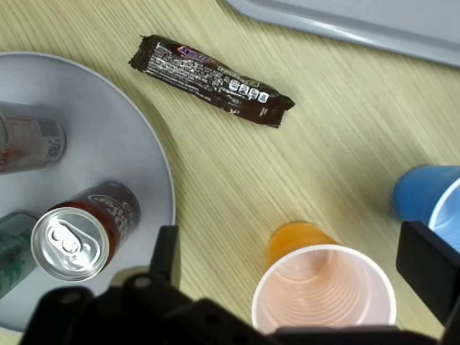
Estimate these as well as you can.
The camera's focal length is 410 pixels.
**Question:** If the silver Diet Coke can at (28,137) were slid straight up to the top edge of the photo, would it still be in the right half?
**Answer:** No.

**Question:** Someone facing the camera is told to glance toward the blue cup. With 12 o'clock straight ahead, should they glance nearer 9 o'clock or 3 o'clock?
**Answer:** 9 o'clock.

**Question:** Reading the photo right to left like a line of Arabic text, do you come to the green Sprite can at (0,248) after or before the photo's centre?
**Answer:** After.

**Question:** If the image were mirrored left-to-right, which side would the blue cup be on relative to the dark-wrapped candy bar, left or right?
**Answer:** Left.

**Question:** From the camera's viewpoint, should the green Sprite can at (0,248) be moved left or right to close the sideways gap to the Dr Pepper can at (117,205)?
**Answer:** Right.

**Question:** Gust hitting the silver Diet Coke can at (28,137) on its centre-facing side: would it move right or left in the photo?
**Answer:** Left.

